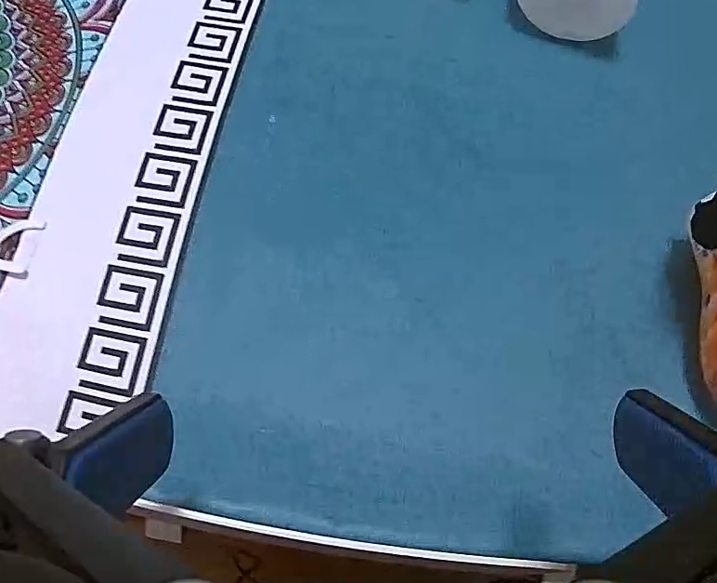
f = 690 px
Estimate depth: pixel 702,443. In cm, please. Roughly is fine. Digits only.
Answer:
10
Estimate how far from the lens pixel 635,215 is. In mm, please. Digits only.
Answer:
284
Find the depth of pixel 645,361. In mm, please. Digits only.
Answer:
255
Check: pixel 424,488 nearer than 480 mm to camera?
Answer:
Yes.
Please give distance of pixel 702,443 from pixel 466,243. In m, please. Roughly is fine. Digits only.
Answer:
0.17
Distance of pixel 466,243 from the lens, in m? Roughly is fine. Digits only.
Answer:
0.27
